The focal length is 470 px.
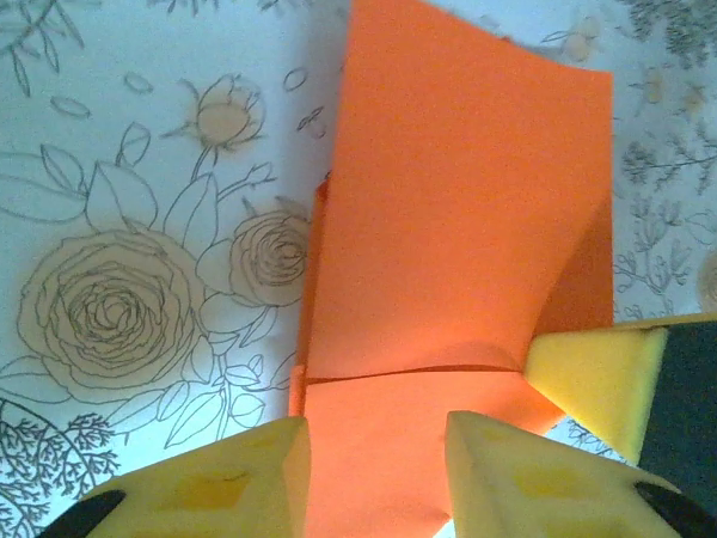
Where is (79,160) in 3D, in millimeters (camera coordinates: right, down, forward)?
(-64, -25, 107)

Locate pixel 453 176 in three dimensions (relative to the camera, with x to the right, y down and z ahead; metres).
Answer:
(0.029, -0.028, 0.142)

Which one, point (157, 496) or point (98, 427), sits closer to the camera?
point (157, 496)

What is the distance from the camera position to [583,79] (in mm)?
165

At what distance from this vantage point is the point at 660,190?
19.9cm

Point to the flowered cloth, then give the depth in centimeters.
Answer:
(127, 158), 11.1 centimeters

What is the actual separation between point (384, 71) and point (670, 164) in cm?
14.9

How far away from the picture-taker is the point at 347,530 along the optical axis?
13.7cm

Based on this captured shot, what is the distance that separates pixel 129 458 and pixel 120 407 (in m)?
0.013

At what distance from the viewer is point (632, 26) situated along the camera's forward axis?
0.186 metres

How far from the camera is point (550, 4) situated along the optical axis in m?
0.166

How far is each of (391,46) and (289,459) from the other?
4.49 inches

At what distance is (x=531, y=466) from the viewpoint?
0.230ft

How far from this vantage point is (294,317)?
0.431ft

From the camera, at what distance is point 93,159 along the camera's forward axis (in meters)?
0.109

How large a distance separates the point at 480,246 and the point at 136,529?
0.118m

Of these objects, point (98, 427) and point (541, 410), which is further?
point (541, 410)

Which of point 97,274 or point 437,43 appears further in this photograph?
point 437,43
